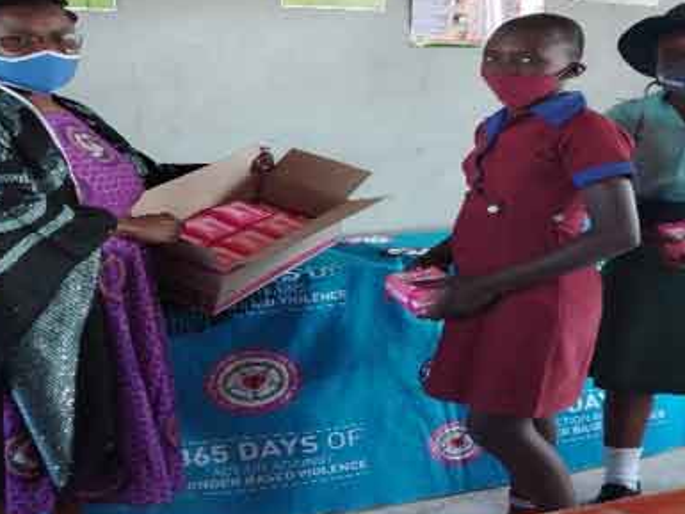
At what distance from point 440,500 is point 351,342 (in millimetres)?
564

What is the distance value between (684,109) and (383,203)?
1.05 m

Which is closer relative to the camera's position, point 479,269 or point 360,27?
point 479,269

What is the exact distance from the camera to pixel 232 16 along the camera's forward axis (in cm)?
275

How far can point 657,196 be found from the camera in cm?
228

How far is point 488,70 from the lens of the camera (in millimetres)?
1931

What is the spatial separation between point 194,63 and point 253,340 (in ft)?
2.71

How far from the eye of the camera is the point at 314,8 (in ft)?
9.31

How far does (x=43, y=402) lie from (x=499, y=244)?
0.94 metres

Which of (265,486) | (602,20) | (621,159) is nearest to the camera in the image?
(621,159)

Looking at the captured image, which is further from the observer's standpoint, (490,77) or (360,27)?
(360,27)

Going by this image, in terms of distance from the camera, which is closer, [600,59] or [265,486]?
[265,486]

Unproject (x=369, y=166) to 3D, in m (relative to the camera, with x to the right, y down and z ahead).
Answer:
(0.08, -0.29, 3.04)

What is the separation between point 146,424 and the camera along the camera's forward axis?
2.00m

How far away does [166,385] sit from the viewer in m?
2.09

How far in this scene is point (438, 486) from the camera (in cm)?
283

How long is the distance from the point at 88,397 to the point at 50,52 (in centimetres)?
70

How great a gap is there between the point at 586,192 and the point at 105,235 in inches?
36.0

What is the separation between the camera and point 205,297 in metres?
2.09

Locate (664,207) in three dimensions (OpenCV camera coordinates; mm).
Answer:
(747, -116, 2265)

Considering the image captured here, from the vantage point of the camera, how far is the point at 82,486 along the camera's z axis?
199cm

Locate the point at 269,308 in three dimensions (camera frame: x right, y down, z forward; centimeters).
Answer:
(-19, 14, 254)

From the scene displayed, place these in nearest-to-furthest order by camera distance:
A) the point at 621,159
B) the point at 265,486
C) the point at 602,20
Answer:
the point at 621,159, the point at 265,486, the point at 602,20
